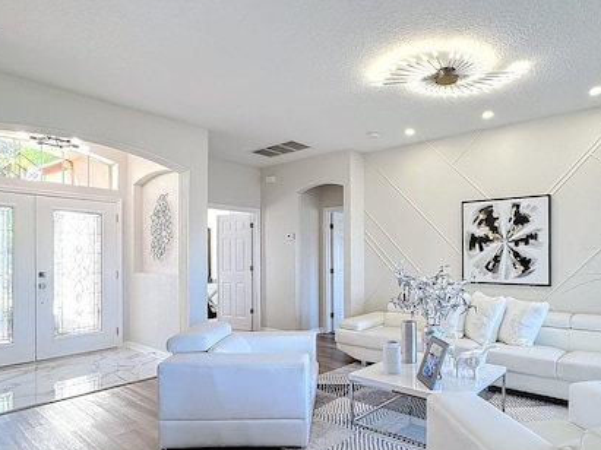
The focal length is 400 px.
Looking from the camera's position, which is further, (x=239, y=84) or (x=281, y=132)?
(x=281, y=132)

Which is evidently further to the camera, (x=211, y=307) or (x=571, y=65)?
(x=211, y=307)

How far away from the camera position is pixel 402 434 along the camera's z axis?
265cm

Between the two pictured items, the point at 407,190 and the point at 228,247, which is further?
the point at 228,247

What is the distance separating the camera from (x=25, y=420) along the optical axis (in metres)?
3.29

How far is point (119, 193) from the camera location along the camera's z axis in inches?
236

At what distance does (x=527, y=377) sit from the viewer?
3200mm

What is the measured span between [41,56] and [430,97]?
3.13m

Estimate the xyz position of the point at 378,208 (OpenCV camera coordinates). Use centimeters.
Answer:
(113, -22, 562)

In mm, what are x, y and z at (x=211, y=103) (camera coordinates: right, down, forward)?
(-822, -1157, 4118)

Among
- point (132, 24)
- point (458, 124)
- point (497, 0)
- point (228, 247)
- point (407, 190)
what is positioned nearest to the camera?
point (497, 0)

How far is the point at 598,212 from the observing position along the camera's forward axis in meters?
3.67

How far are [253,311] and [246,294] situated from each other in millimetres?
336

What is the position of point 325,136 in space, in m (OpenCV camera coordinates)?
(0.35, -1.09, 5.10)

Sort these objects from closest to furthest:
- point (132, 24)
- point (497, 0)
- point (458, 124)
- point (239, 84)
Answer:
point (497, 0) → point (132, 24) → point (239, 84) → point (458, 124)

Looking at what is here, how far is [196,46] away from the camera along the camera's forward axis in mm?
3036

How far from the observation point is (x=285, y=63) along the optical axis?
3.22 m

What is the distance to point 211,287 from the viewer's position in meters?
8.23

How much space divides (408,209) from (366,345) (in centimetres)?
196

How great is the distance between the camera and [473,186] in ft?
15.2

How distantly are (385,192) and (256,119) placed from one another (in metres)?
2.07

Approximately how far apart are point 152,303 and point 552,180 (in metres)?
5.10

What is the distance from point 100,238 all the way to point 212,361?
3909mm
